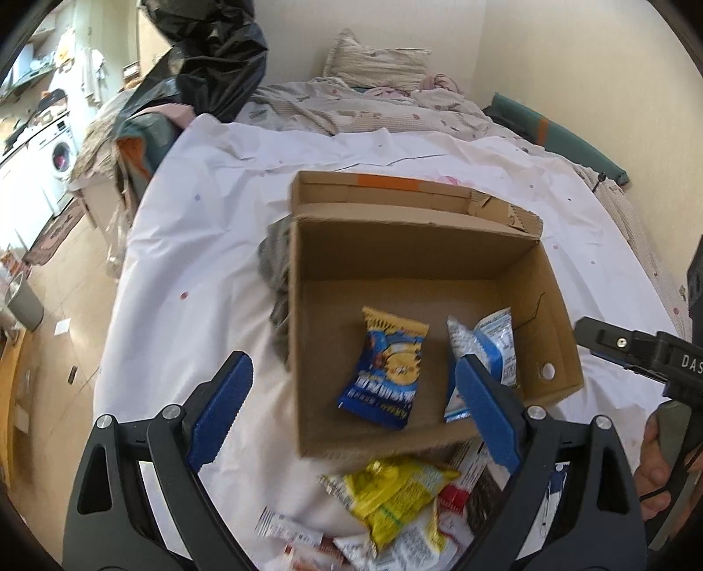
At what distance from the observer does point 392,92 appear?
1178 millimetres

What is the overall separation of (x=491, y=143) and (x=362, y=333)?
83.0 cm

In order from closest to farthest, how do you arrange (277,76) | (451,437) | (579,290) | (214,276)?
(451,437), (214,276), (579,290), (277,76)

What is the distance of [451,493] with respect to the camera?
0.17 meters

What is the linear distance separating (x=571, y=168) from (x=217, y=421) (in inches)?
37.70

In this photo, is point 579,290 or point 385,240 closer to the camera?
point 385,240

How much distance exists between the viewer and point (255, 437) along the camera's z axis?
8.31 inches

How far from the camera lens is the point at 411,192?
39.5 centimetres

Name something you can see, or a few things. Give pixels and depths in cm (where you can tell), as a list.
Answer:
- black bag [211,57]
- dark cloth [275,281]: 31.4 cm
- yellow packet [396,492]: 15.1 cm
- open cardboard box [541,281]: 26.0 cm
- pillow [378,62]: 106.0 cm

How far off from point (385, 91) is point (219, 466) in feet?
5.14

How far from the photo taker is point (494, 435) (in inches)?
2.71

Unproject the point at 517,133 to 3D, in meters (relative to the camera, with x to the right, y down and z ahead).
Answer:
(0.807, -0.728, 1.001)

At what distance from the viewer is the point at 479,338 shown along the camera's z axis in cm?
25.1

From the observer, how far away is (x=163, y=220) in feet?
1.00

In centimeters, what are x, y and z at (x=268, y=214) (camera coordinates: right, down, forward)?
(-13.7, -11.0, 41.6)

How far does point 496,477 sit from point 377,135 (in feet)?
2.69

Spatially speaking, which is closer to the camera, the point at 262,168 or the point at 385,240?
the point at 385,240

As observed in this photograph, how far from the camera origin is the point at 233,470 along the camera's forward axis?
0.18 meters
